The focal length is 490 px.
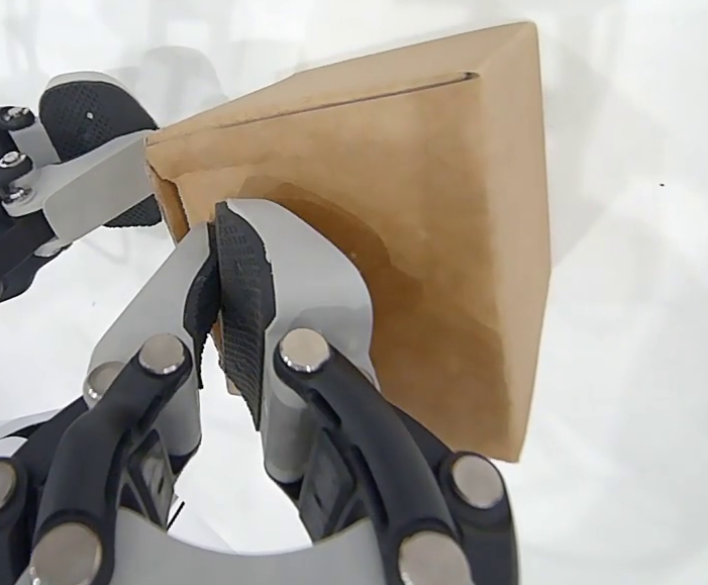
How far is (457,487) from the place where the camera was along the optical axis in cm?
7.6

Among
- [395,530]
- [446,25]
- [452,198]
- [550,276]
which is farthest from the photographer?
[550,276]

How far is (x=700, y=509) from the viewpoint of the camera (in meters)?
0.205

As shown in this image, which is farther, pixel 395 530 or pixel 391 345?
pixel 391 345

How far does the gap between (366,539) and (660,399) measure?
0.519ft

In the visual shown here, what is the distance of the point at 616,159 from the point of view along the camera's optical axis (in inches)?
5.87

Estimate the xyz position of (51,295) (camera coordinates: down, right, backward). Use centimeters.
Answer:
(0.4, -21.8, -31.9)

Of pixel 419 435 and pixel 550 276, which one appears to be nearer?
pixel 419 435

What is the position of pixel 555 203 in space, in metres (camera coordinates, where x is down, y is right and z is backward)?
(-0.028, 0.063, -0.163)

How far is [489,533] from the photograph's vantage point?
0.073 m

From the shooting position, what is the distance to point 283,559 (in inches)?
2.47

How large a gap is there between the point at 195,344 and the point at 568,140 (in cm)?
12.4

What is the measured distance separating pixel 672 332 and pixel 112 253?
10.34 inches

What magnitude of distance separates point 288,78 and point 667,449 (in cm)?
19.1

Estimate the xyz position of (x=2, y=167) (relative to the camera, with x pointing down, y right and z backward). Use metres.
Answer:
(-0.036, -0.104, -0.125)

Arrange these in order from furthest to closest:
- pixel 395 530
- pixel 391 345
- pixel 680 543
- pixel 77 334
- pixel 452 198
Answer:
pixel 77 334
pixel 680 543
pixel 391 345
pixel 452 198
pixel 395 530

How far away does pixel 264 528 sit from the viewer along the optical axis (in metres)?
0.368

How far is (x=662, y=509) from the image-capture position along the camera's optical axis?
213mm

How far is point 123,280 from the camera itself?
0.899 ft

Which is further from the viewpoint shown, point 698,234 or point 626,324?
point 626,324

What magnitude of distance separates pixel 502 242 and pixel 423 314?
2.2 centimetres

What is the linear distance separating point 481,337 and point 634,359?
0.104 meters

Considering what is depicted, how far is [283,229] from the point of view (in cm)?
9.8
